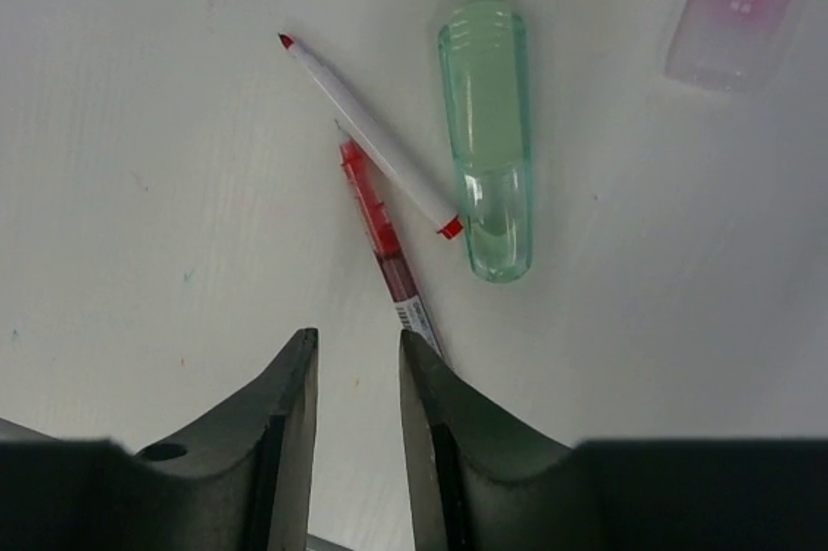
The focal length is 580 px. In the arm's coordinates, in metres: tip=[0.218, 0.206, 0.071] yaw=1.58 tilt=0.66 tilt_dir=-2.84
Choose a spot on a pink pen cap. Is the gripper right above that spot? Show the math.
Pink pen cap: pixel (737, 13)
Where the gripper would land: (394, 288)
Gap right in the image ≈ 0.100 m
Gap up in the image ≈ 0.087 m
Image right, in the arm's axes = (cos(yaw), sin(yaw)) = (cos(1.58), sin(1.58)) = (-0.009, 1.000)
Image up, in the arm's axes = (-sin(yaw), cos(yaw)) = (-1.000, -0.009)
Move = gap right × image right + gap up × image up = 0.100 × (-0.009, 1.000) + 0.087 × (-1.000, -0.009) = (-0.088, 0.099) m
Goal = tip + move = (0.218, 0.206) + (-0.088, 0.099) = (0.130, 0.305) m
Distance to move = √((-0.088)² + 0.099²) = 0.132 m
Lined up (within 0.02 m)? 0.132 ≥ 0.02, so no
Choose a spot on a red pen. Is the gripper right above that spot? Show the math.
Red pen: pixel (386, 248)
Where the gripper would land: (394, 288)
Gap right in the image ≈ -0.003 m
Gap up in the image ≈ 0.015 m
Image right, in the arm's axes = (cos(yaw), sin(yaw)) = (cos(1.58), sin(1.58)) = (-0.009, 1.000)
Image up, in the arm's axes = (-sin(yaw), cos(yaw)) = (-1.000, -0.009)
Move = gap right × image right + gap up × image up = -0.003 × (-0.009, 1.000) + 0.015 × (-1.000, -0.009) = (-0.015, -0.003) m
Goal = tip + move = (0.218, 0.206) + (-0.015, -0.003) = (0.203, 0.203) m
Distance to move = √((-0.015)² + (-0.003)²) = 0.015 m
Lined up (within 0.02 m)? 0.015 < 0.02, so yes
